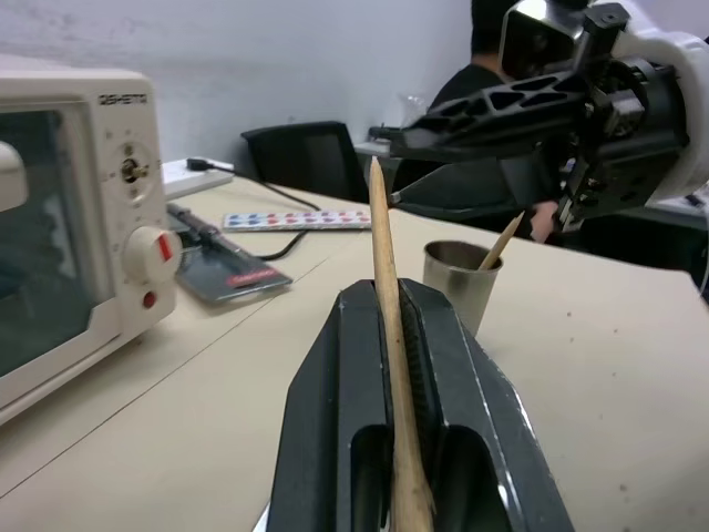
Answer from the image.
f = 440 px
range to the cup near [461, 285]: 367 mm.
the point at [117, 252] depth estimate: 286 mm.
the point at [121, 384] observed depth: 321 mm.
the cup near [461, 285] / the point at [638, 34] distance: 229 mm.
the point at [74, 183] camera depth: 257 mm.
the point at [121, 384] → the point at [117, 252] length: 104 mm.
the point at [564, 188] depth from viewpoint: 186 mm.
depth at the point at [638, 34]: 162 mm.
